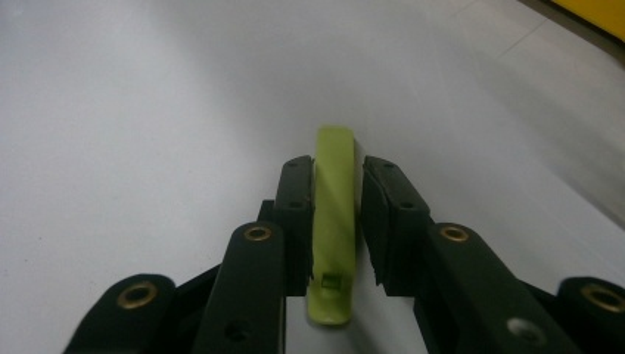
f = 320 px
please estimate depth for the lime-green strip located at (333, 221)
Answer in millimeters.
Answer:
Estimated at 89 millimeters.
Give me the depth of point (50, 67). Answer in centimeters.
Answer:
The camera is 13.8 centimeters from point (50, 67).
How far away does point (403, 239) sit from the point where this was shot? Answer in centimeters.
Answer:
It's 7.4 centimeters away.
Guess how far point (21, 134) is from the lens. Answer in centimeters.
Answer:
12.2 centimeters or so.
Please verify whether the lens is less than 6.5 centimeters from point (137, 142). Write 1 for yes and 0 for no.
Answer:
0
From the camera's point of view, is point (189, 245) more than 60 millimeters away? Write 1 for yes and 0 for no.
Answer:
1
